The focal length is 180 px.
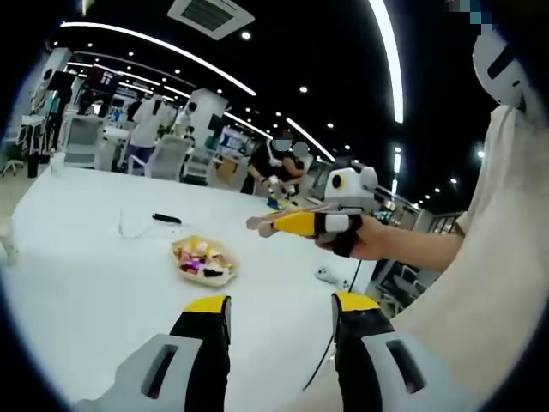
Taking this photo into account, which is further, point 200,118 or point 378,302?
point 200,118

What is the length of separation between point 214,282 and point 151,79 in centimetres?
628.1

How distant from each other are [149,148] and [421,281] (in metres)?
4.02

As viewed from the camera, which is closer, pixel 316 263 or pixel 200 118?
pixel 316 263

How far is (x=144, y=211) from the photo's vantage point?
22.34 inches

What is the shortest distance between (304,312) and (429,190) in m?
6.20

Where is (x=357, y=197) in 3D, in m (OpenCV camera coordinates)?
(0.119, -0.019, 0.255)

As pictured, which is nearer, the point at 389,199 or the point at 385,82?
the point at 385,82

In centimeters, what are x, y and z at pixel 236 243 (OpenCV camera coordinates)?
(-16.7, 13.1, 70.6)

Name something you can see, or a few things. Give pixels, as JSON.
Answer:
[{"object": "white table", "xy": [77, 283]}, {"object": "thin white cable", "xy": [123, 232]}]

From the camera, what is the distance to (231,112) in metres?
5.02

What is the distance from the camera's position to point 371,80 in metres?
2.06

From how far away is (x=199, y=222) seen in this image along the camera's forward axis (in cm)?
71.5

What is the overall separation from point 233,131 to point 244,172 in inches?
59.34

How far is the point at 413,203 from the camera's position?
14.913 ft

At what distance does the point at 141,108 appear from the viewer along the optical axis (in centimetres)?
145.4

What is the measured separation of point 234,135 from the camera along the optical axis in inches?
205.07

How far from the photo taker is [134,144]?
5.263 ft
